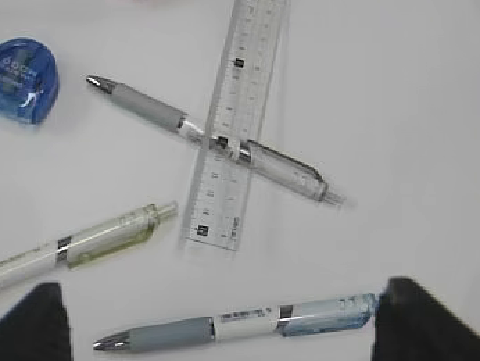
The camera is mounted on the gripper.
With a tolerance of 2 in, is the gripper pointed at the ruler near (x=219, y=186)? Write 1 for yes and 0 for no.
0

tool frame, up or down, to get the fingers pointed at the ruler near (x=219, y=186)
down

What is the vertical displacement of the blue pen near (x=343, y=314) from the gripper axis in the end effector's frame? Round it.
down: 5 in

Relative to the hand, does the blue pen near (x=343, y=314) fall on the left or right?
right

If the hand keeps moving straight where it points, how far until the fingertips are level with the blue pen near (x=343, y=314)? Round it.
7 in

